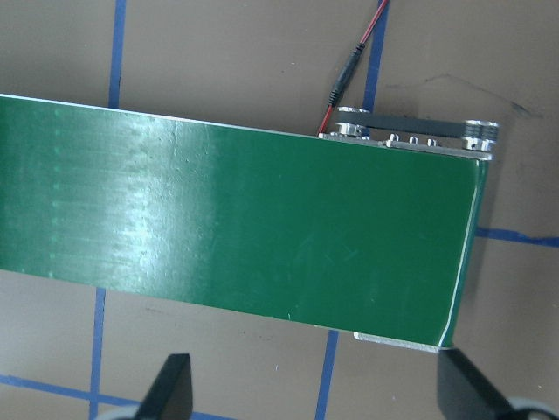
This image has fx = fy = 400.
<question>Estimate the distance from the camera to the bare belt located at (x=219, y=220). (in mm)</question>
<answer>328 mm</answer>
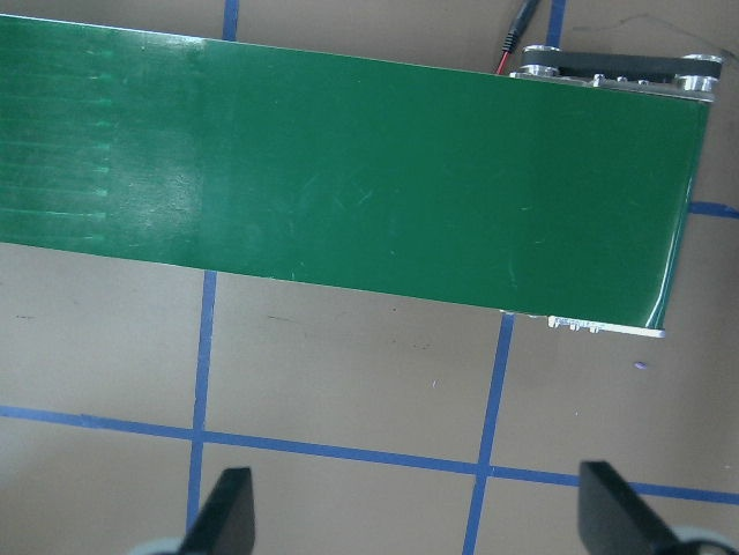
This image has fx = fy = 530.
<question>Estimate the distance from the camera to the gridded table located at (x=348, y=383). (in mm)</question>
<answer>448 mm</answer>
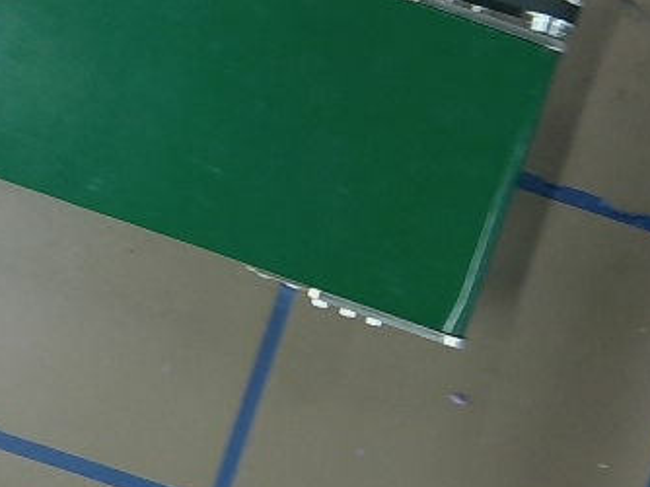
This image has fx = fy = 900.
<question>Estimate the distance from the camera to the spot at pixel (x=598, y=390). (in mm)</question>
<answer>530 mm</answer>
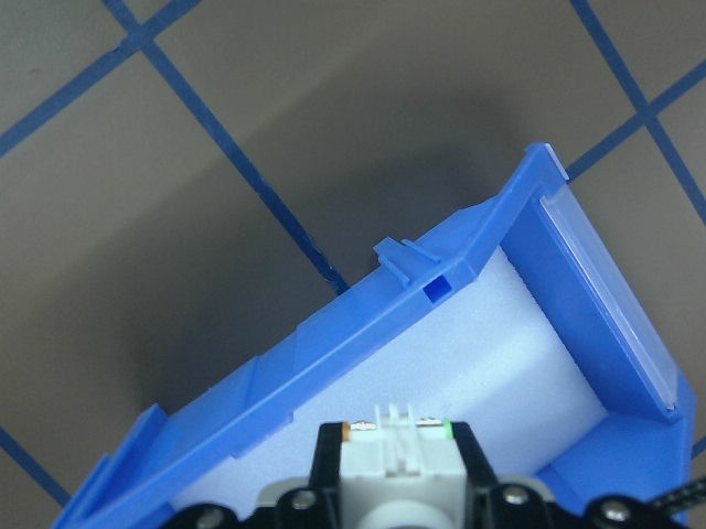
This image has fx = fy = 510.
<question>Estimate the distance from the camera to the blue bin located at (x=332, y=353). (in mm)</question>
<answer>213 mm</answer>
